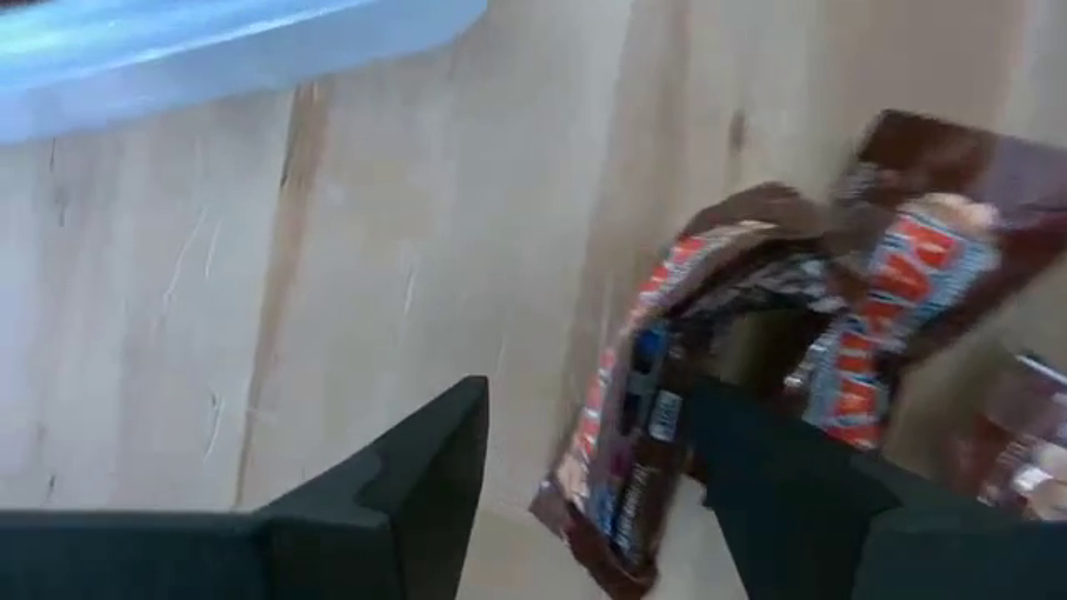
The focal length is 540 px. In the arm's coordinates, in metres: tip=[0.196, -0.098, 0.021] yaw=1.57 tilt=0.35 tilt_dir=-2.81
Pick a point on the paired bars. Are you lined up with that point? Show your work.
Paired bars: at (669, 400)
Going straight down, the gripper lands at: (587, 401)
Offset right in the image: about 0.017 m
Offset up in the image: about 0.000 m
Image right, in the arm's axes = (cos(yaw), sin(yaw)) = (cos(1.57), sin(1.57)) = (0.001, 1.000)
Image up, in the arm's axes = (-sin(yaw), cos(yaw)) = (-1.000, 0.001)
Move = offset right * image right + offset up * image up = 0.017 * (0.001, 1.000) + 0.000 * (-1.000, 0.001) = (0.000, 0.017) m
Goal = tip + move = (0.196, -0.098) + (0.000, 0.017) = (0.196, -0.081) m
Distance to move = sqrt(0.000^2 + 0.017^2) = 0.017 m
Lined up (within 0.02 m)? 0.017 < 0.02, so yes
